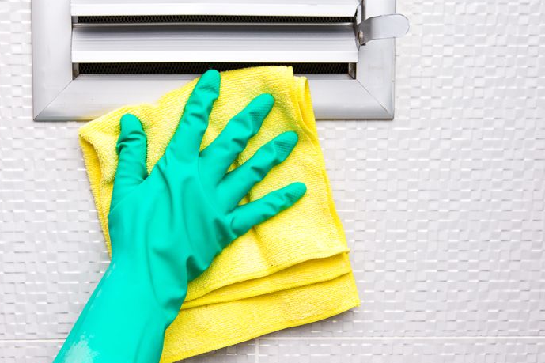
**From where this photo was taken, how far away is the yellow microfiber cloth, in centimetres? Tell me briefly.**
About 59.6cm.

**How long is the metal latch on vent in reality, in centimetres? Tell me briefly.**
Around 4.7cm long.

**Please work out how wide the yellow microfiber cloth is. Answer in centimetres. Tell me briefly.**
My estimate is 24.3cm.

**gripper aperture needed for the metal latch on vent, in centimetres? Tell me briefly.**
Around 2.0cm across.

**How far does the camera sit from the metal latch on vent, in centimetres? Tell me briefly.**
It's about 56.0cm away.

